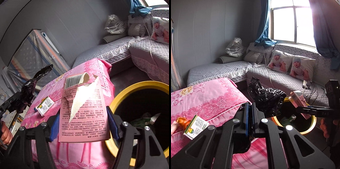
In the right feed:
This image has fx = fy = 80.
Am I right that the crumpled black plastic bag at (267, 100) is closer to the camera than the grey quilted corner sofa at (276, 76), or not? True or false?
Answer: true
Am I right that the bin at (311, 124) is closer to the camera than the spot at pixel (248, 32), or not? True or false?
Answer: true
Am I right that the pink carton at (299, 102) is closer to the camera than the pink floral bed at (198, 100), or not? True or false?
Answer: true
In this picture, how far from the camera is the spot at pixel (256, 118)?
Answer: 84 mm
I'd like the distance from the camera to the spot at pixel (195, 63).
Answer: 1428 mm
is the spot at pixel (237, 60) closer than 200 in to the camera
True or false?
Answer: true
